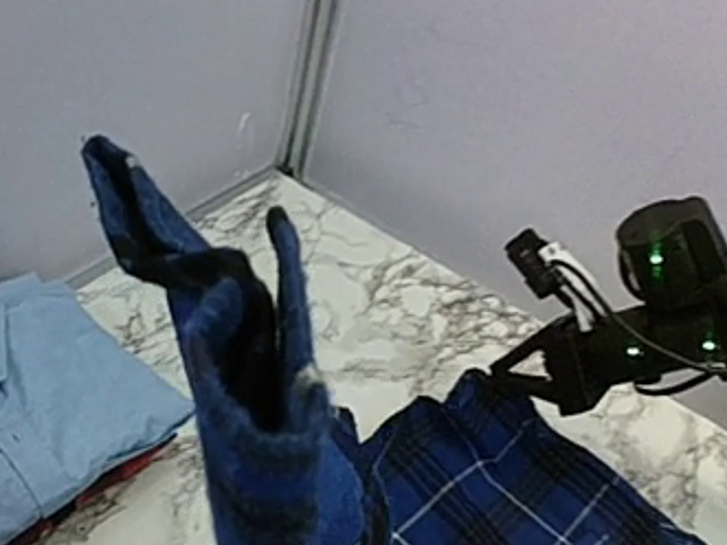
The camera is separated from pixel (238, 484) by seven centimetres.
From pixel (196, 185) to pixel (238, 484) it is eighty-three centimetres.
The range from the camera to pixel (196, 185) is eighty-seven centimetres.
For pixel (578, 372) versus pixel (295, 506), closer to the camera is pixel (295, 506).
The camera sees pixel (591, 535) at a depth of sixty-two centimetres.
